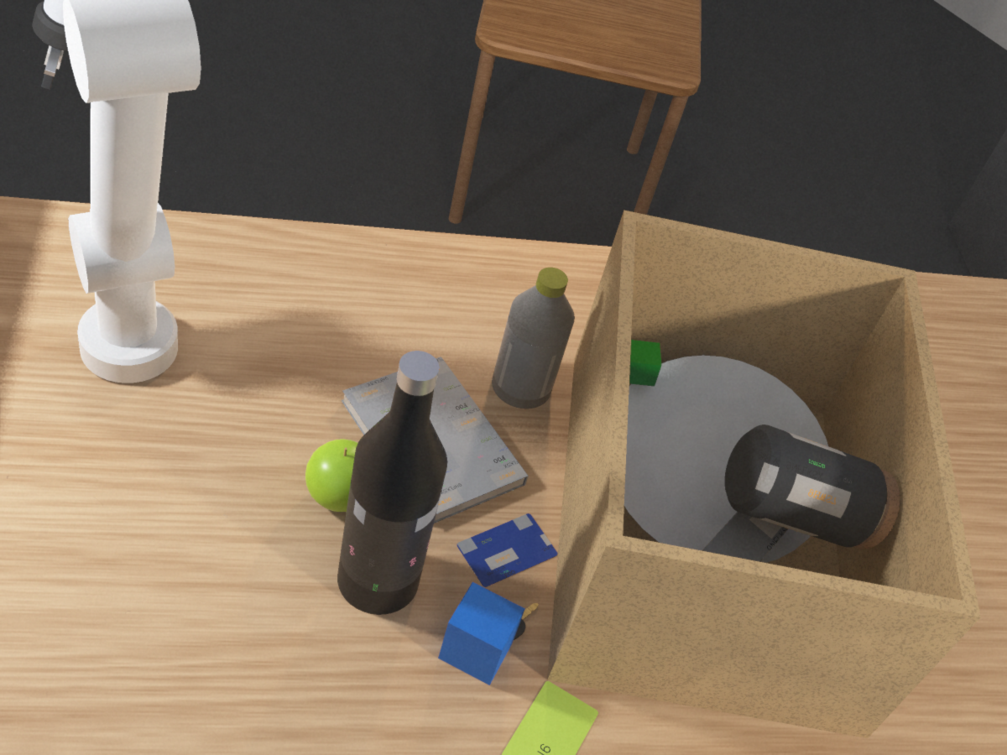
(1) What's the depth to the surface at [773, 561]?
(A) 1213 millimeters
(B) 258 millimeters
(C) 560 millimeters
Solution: A
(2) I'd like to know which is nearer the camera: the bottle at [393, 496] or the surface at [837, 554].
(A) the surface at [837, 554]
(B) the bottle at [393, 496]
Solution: B
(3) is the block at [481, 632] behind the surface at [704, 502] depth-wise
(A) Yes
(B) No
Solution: B
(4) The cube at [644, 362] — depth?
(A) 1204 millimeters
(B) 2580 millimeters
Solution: A
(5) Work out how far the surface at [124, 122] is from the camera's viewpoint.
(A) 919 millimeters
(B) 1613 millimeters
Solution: A
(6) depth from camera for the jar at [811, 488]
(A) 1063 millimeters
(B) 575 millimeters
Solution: A
